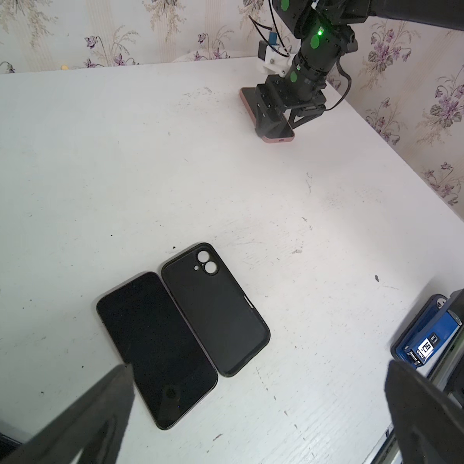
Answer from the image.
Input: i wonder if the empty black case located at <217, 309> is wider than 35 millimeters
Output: yep
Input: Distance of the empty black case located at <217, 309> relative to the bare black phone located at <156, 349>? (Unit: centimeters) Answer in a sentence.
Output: Measured point to point, the bare black phone located at <156, 349> and the empty black case located at <217, 309> are 7.8 centimeters apart.
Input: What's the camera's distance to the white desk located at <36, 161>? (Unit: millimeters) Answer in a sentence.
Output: The distance from the camera to the white desk located at <36, 161> is 361 millimeters.
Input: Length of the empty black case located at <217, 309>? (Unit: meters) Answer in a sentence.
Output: The maximum extent of the empty black case located at <217, 309> is roughly 0.153 meters.
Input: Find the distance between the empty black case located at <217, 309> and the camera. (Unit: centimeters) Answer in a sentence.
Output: The z-distance from the camera to the empty black case located at <217, 309> is 32.7 centimeters.
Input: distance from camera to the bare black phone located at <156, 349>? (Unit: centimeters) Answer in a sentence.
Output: Seen from the camera, the bare black phone located at <156, 349> lies at a depth of 28.6 centimeters.
